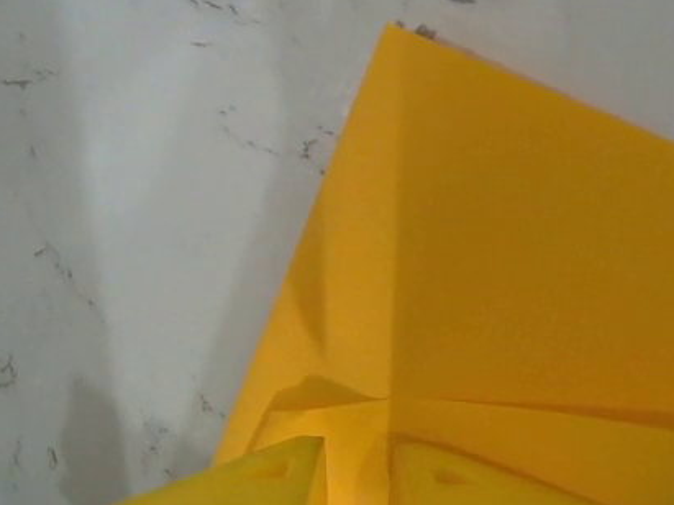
Between the surface at [0, 491] and the surface at [669, 136], the one lying at greater depth is the surface at [0, 491].
The picture puts the surface at [528, 200] at a depth of 7.9 cm.
The surface at [318, 110] is at a depth of 10.0 cm.
Measured from the camera, the surface at [225, 159] is 11.2 cm away.
In camera coordinates, the surface at [173, 28] has a depth of 11.8 cm.
